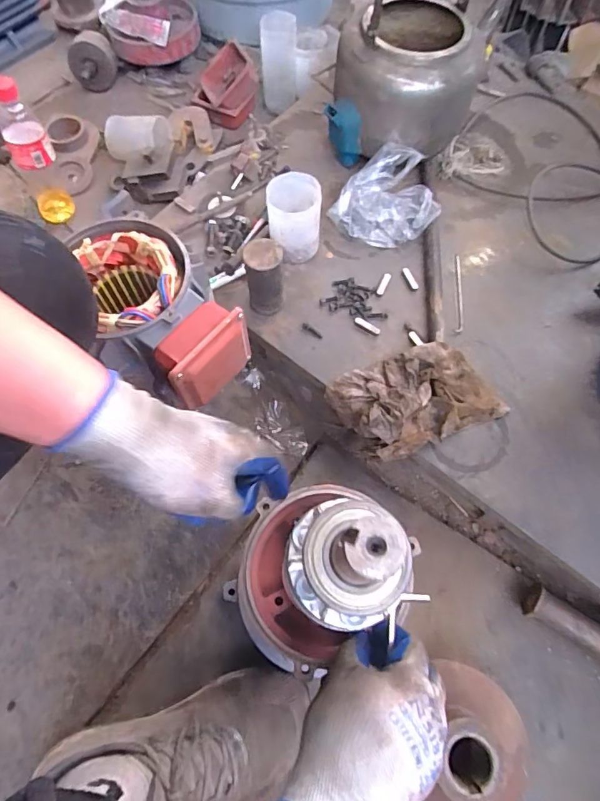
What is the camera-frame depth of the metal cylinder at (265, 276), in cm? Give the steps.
Edges: (263, 237), (263, 315)
Physical size across the line of sight ≈ 10.7 cm
Apparent size = 315 − 237 = 78 px
Focal length ≈ 460 px
Depth = focal length × physical size / apparent size = 460 × 10.7 / 78 = 63.1 cm
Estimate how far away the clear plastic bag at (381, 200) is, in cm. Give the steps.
Edges: (422, 154), (343, 233)
Physical size across the line of sight ≈ 16.9 cm
Apparent size = √((422 − 343)² + (233 − 154)²) = 112 px
Depth = focal length × physical size / apparent size = 460 × 16.9 / 112 = 69.4 cm
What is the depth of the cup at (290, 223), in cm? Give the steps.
Edges: (293, 171), (293, 263)
Physical size across the line of sight ≈ 13.6 cm
Apparent size = 263 − 171 = 92 px
Depth = focal length × physical size / apparent size = 460 × 13.6 / 92 = 68.0 cm
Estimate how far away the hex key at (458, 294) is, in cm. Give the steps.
Edges: (458, 255), (459, 334)
Physical size across the line of sight ≈ 11.7 cm
Apparent size = √((459 − 458)² + (334 − 255)²) = 79 px
Depth = focal length × physical size / apparent size = 460 × 11.7 / 79 = 68.1 cm
